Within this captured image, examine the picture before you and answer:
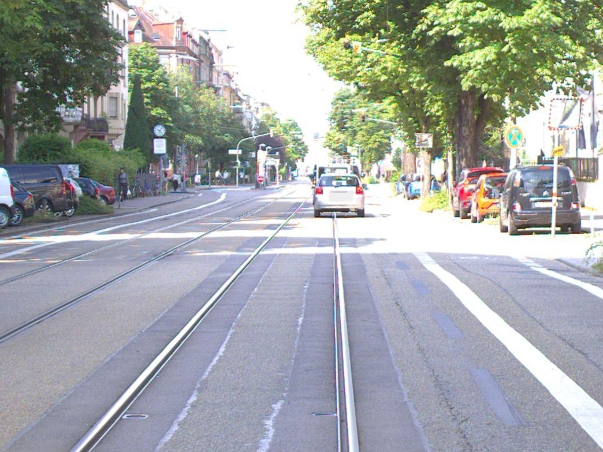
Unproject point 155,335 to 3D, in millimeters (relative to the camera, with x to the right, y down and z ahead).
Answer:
(-1412, 1047, 19118)

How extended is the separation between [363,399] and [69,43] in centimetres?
5133

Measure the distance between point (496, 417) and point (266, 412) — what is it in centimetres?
152

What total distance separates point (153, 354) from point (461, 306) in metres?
6.98

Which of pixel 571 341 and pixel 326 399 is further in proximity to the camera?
pixel 571 341

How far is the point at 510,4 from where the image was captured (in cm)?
5431

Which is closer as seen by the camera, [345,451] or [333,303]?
[345,451]

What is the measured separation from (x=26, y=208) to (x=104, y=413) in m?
42.8

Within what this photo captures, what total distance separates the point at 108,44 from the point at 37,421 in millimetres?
61194

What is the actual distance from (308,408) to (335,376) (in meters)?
2.02

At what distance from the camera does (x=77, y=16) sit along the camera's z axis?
199 feet

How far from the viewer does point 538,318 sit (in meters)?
22.0

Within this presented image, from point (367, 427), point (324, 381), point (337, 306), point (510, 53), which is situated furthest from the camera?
point (510, 53)

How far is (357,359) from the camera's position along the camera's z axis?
1728cm

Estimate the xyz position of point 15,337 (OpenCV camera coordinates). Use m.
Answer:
(-2.76, 1.06, 19.16)

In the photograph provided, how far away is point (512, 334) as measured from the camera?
1955cm

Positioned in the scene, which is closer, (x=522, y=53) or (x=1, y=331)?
(x=1, y=331)

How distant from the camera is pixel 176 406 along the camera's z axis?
13490 mm

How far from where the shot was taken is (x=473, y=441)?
38.5 feet

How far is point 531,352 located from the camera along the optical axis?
17585mm

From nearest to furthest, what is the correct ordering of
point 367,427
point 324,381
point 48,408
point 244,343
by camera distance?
point 367,427 < point 48,408 < point 324,381 < point 244,343

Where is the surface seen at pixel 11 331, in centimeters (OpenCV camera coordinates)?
(-291, 105, 2000)

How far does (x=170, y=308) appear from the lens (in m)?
23.1
